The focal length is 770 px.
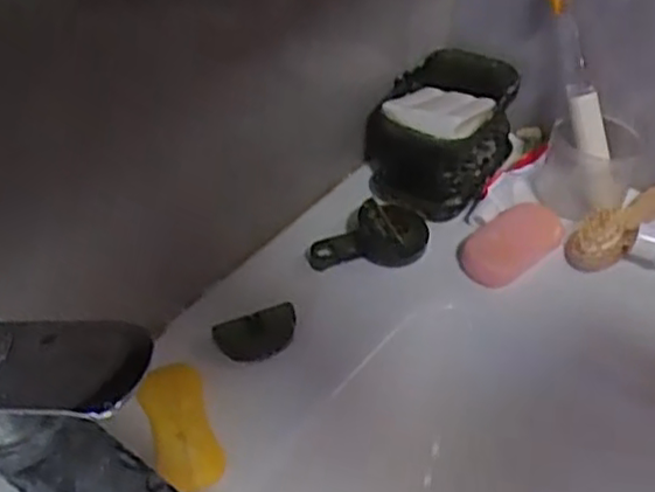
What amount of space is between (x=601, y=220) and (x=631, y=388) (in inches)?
5.37

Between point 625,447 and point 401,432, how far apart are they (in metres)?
0.146

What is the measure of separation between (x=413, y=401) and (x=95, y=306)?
0.735 feet

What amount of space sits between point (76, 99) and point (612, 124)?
0.417 meters

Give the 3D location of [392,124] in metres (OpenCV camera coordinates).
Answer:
(0.051, -0.094, 0.594)

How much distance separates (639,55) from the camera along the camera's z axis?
1.884 feet

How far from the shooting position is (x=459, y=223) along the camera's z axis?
61.8 cm

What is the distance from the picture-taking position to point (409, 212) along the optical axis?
0.610m

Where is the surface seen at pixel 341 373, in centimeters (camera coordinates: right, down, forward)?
(1.0, 8.7, 52.6)

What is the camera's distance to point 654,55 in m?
0.572

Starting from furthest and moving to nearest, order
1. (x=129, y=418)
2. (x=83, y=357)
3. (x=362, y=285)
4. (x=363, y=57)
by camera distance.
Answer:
(x=363, y=57) → (x=362, y=285) → (x=129, y=418) → (x=83, y=357)

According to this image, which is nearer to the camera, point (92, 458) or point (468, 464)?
point (92, 458)

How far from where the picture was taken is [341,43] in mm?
628

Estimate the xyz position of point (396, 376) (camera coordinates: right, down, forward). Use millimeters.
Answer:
(48, 90, 529)

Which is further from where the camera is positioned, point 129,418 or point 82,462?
point 129,418

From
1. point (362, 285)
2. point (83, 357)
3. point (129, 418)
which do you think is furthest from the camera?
point (362, 285)

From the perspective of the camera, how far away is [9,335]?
1.034 ft

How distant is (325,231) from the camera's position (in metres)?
0.587

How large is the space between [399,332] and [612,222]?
0.630ft

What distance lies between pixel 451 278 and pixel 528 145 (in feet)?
0.620

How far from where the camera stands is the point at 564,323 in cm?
55.6

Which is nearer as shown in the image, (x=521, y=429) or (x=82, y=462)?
(x=82, y=462)

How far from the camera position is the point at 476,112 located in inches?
23.79
